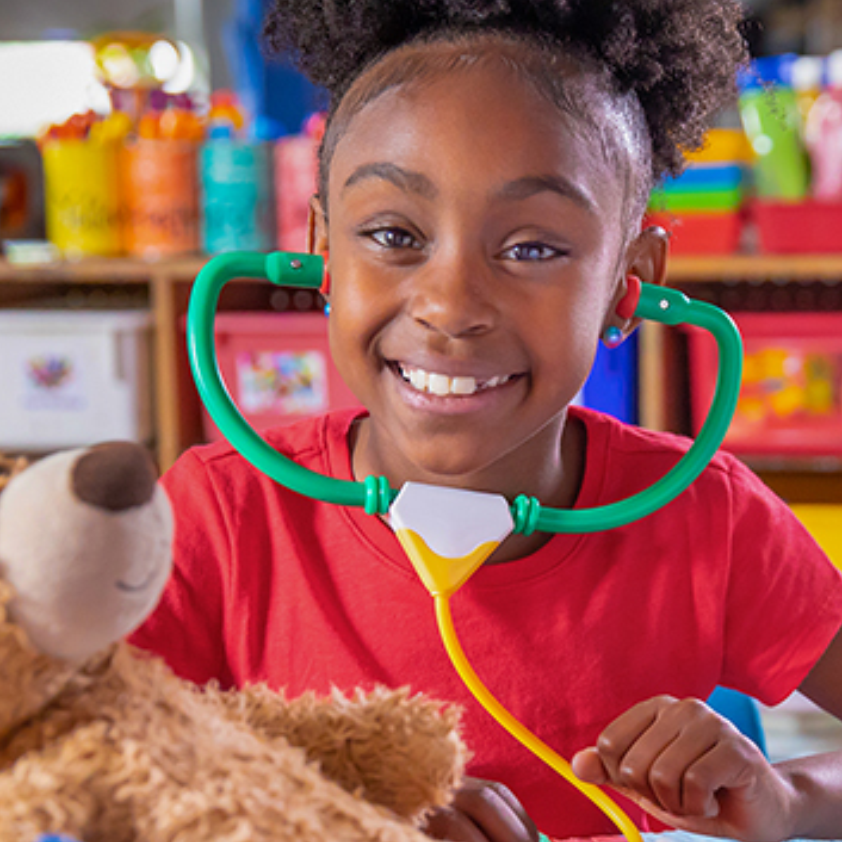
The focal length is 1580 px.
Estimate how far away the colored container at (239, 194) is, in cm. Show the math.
Edges: (234, 137), (237, 251)
True size ≈ 16.8 cm
Apparent size = sqrt((237 - 234)^2 + (251 - 137)^2) = 114 px
Distance = focal length * true size / apparent size = 1580 * 16.8 / 114 = 232.8 cm
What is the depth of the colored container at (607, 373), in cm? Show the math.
Edges: (632, 333), (633, 424)
True size ≈ 11.0 cm
Apparent size = sqrt((633 - 632)^2 + (424 - 333)^2) = 91 px
Distance = focal length * true size / apparent size = 1580 * 11.0 / 91 = 191.0 cm
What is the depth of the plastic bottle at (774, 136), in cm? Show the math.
Edges: (763, 57), (782, 200)
True size ≈ 20.1 cm
Apparent size = sqrt((782 - 763)^2 + (200 - 57)^2) = 144 px
Distance = focal length * true size / apparent size = 1580 * 20.1 / 144 = 220.5 cm
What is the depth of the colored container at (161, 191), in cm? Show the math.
Edges: (161, 139), (161, 258)
True size ≈ 17.7 cm
Apparent size = 258 - 139 = 119 px
Distance = focal length * true size / apparent size = 1580 * 17.7 / 119 = 235.0 cm
